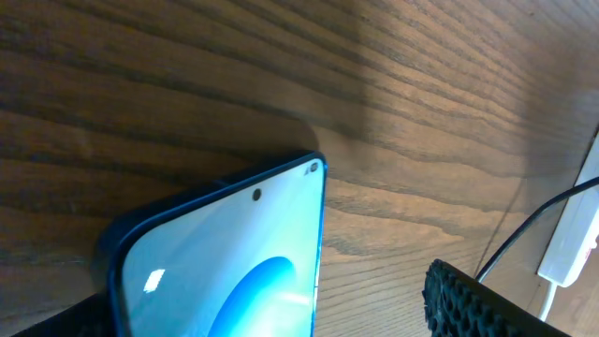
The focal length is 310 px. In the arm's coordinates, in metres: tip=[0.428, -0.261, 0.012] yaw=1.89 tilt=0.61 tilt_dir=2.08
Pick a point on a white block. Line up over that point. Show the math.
White block: pixel (571, 244)
Where the gripper would land: (285, 262)
Gap right in the picture ≈ 0.338 m
Gap up in the picture ≈ -0.111 m (measured in the arm's xy plane; from this camera angle, the point appears above the landing spot)
Picture right, in the arm's axes = (cos(yaw), sin(yaw)) = (cos(1.89), sin(1.89)) = (-0.314, 0.949)
Picture up, in the arm's axes = (-sin(yaw), cos(yaw)) = (-0.949, -0.314)
Move = gap right × picture right + gap up × picture up = 0.338 × (-0.314, 0.949) + (-0.111) × (-0.949, -0.314) = (-0.001, 0.356) m
New position = tip + move = (0.428, -0.261) + (-0.001, 0.356) = (0.427, 0.095) m
Length of the move = √((-0.001)² + 0.356²) = 0.356 m
Lined up to begin with (within 0.02 m)? 0.356 ≥ 0.02, so no
